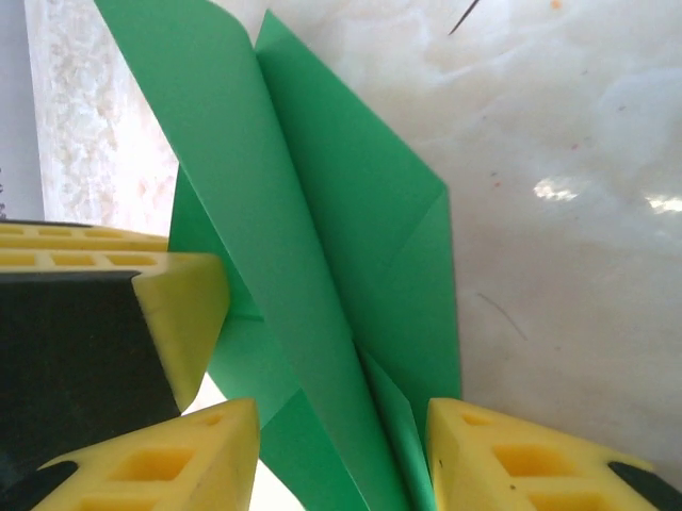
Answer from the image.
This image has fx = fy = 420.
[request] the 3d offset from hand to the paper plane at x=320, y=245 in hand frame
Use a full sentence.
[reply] Expressed in the hand's own frame, the displacement to the paper plane at x=320, y=245 is 0.7 centimeters left, 2.3 centimeters up and 4.4 centimeters forward.
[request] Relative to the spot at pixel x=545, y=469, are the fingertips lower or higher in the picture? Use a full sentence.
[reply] The fingertips are higher in the picture.
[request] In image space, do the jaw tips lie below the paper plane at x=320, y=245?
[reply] Yes.
